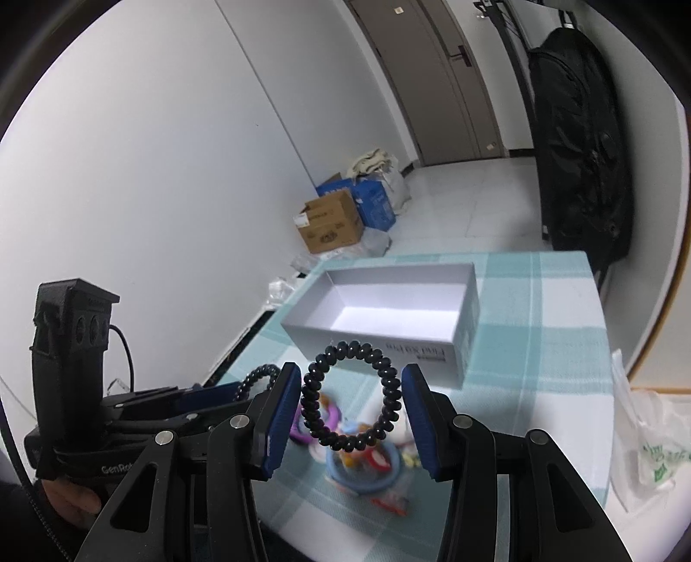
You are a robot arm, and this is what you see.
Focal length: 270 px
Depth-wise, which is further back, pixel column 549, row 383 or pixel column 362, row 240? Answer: Pixel column 362, row 240
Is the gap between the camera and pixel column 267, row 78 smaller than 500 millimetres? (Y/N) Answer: N
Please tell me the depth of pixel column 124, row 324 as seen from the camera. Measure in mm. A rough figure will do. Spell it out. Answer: Six hundred ninety-five millimetres
